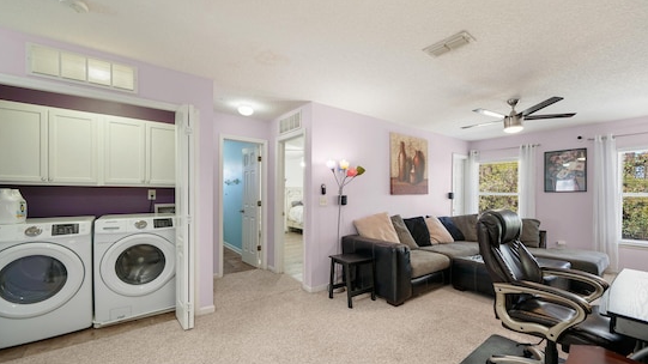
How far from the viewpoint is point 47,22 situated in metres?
2.21

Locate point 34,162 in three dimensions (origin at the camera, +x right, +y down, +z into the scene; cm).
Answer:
(-262, -17, 280)

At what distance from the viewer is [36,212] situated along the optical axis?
3077 mm

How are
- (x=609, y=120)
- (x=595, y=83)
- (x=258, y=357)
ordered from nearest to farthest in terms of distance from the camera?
(x=258, y=357), (x=595, y=83), (x=609, y=120)

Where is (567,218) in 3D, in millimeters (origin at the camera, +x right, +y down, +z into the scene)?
(4218, 634, 4441)

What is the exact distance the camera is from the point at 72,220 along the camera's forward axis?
271 centimetres

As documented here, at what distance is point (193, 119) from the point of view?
2676mm

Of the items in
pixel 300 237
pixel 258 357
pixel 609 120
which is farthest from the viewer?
pixel 300 237

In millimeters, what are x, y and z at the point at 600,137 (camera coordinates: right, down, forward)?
(4428, -715, 4092)

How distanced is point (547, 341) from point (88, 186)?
14.1 feet

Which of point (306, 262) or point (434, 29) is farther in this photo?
point (306, 262)

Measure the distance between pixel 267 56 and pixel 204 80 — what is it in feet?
2.97

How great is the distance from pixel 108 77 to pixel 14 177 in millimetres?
1233

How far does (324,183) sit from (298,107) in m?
1.10

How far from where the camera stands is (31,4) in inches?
79.2

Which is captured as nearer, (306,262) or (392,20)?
(392,20)

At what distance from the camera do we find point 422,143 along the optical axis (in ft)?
16.2

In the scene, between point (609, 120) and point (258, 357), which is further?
point (609, 120)

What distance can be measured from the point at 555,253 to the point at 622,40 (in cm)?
286

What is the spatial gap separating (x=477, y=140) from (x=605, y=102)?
2585mm

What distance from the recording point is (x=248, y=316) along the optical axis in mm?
2904

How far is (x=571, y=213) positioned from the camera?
4.39m

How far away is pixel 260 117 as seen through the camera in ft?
14.6
